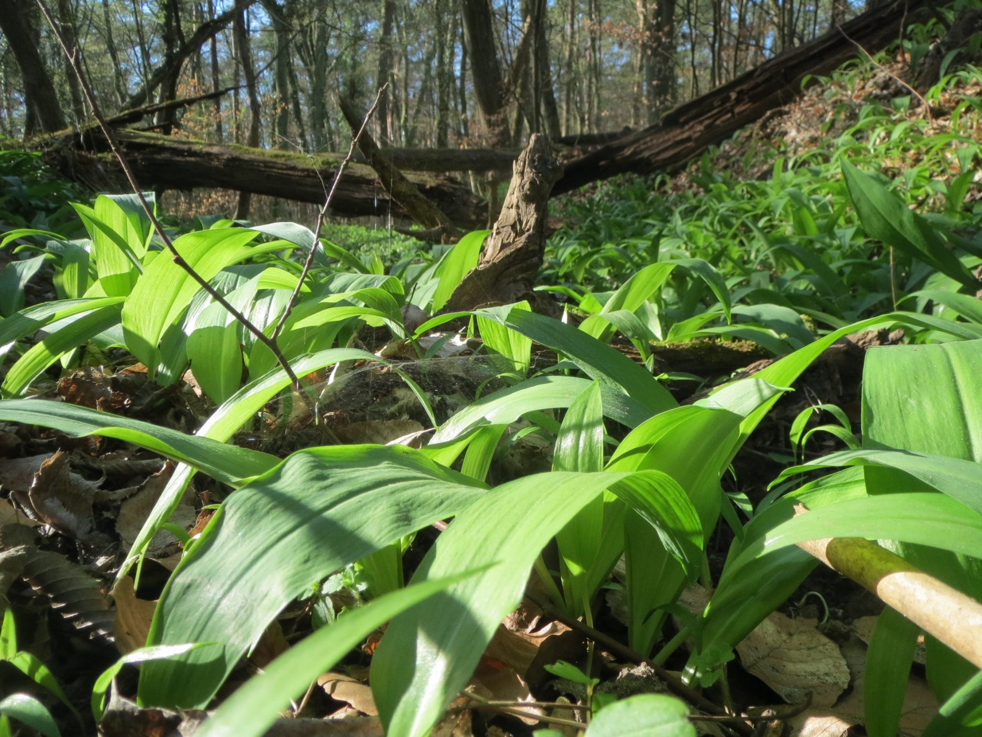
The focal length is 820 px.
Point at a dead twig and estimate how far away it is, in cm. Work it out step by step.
Location: (324, 212)
Opposite edges: (275, 338), (385, 83)
Size in pixels = √((385 - 275)² + (338 - 83)²) = 278 px
Real size ≈ 17.5 cm
Distance = focal length × real size / size in pixels = 820 × 17.5 / 278 = 51.6 cm
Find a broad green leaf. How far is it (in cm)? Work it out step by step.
Location: (272, 542)
Opposite edges: (139, 687), (419, 454)
Size in pixels = √((419 - 139)² + (687 - 454)²) = 364 px
Real size ≈ 16.0 cm
Distance = focal length × real size / size in pixels = 820 × 16.0 / 364 = 36.0 cm
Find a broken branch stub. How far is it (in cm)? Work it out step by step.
Location: (513, 236)
Opposite edges: (485, 304), (548, 139)
Size in pixels = √((548 - 485)² + (304 - 139)²) = 177 px
Real size ≈ 18.1 cm
Distance = focal length × real size / size in pixels = 820 × 18.1 / 177 = 83.9 cm
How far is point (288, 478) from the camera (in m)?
0.38
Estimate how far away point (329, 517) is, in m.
0.36
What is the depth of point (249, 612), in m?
0.34
